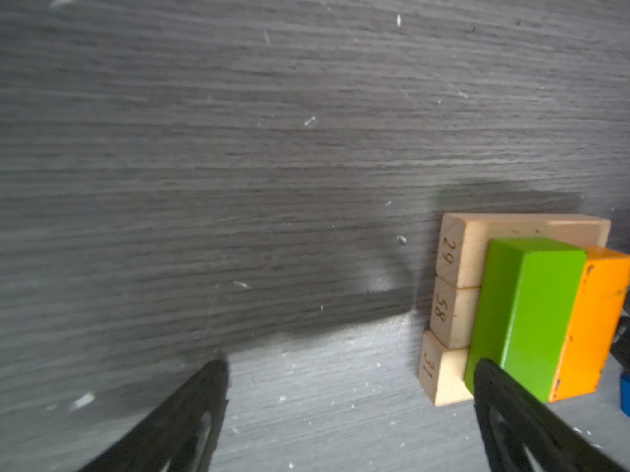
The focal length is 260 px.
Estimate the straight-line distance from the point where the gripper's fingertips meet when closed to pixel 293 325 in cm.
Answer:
2.5

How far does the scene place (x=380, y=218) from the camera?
3.82 inches

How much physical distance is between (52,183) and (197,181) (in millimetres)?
36

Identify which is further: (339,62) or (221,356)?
(221,356)

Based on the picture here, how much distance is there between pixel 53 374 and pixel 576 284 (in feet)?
0.57

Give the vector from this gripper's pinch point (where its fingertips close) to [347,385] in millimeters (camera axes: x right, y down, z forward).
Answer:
(4, 12, 19)

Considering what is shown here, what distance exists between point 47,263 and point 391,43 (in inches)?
4.75

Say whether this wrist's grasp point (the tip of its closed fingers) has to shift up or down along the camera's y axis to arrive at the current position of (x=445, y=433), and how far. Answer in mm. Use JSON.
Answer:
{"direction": "down", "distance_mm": 48}

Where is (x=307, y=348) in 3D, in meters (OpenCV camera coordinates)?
(-0.002, 0.041, 0.107)

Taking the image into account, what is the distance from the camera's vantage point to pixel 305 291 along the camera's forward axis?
0.10 metres

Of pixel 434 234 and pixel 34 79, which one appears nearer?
pixel 34 79

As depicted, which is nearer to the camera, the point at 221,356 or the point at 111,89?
the point at 111,89

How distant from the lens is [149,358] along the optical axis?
9.8cm

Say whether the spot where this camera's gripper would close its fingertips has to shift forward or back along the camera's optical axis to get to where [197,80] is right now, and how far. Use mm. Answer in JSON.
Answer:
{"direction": "back", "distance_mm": 17}

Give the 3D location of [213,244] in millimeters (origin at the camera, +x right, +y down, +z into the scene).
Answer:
(-32, 2, 91)

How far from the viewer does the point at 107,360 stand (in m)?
0.10

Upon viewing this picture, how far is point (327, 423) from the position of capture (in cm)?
11.8

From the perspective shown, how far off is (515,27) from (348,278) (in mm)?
106

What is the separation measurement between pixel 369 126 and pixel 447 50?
0.122 feet

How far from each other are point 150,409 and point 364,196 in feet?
0.34

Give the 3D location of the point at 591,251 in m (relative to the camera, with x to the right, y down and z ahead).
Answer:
(0.108, 0.006, 0.091)

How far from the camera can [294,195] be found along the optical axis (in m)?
0.09

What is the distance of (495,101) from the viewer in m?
0.09

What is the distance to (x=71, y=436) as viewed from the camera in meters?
0.10

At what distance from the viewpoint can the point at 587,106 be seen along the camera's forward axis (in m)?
0.10
